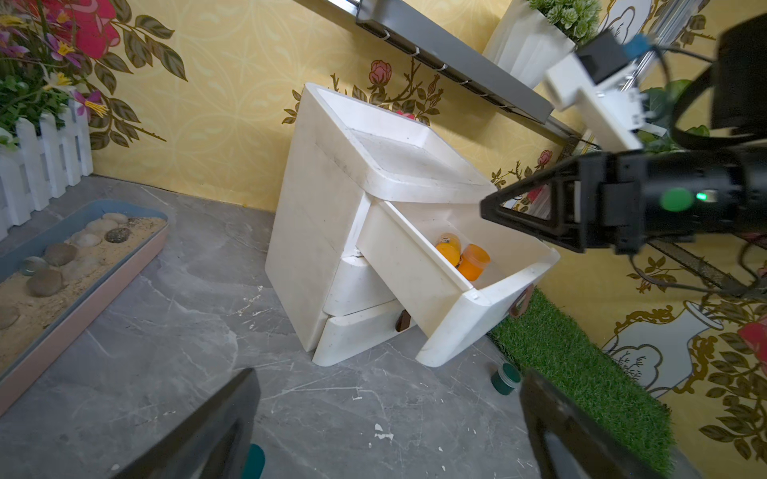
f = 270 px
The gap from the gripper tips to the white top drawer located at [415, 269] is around 6 inches.
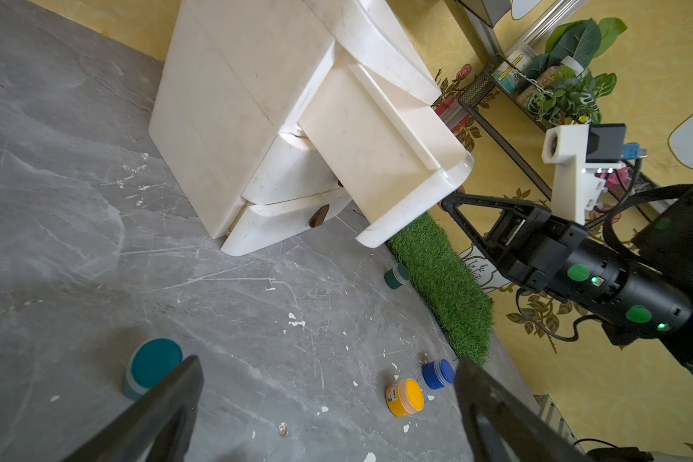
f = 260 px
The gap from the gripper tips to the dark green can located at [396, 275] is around 15 inches.
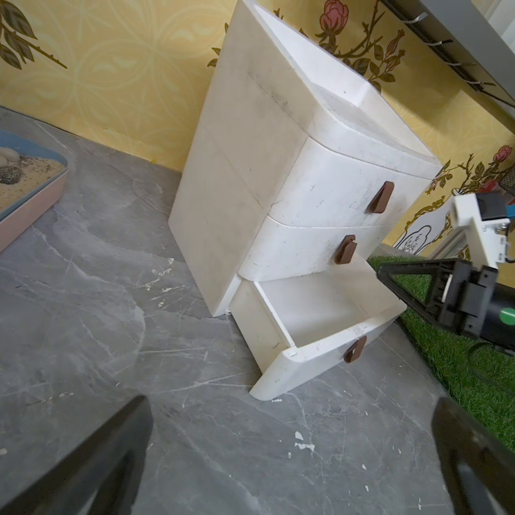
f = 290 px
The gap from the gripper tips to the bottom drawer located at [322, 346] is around 8 inches.
